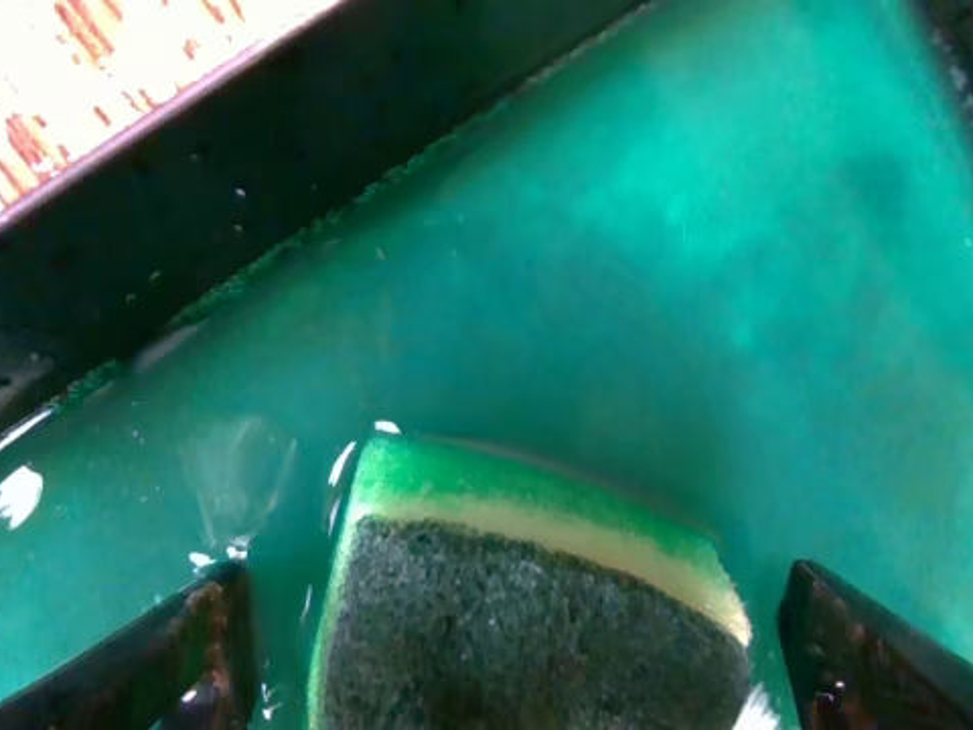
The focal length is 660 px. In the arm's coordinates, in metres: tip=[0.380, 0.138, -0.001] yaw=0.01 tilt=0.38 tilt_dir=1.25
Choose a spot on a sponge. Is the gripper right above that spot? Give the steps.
Sponge: pixel (532, 609)
Where the gripper would land: (516, 599)
Error right in the picture ≈ 0.000 m
Error up in the picture ≈ 0.006 m
Picture right, in the arm's axes = (cos(yaw), sin(yaw)) = (cos(0.01), sin(0.01)) = (1.000, 0.010)
Picture up, in the arm's axes = (-sin(yaw), cos(yaw)) = (-0.010, 1.000)
Move = error right * picture right + error up * picture up = 0.000 * (1.000, 0.010) + 0.006 * (-0.010, 1.000) = (0.000, 0.006) m
New position = tip + move = (0.380, 0.138) + (0.000, 0.006) = (0.380, 0.144) m
Distance to move = sqrt(0.000^2 + 0.006^2) = 0.006 m
Lined up (within 0.02 m)? 0.006 < 0.02, so yes
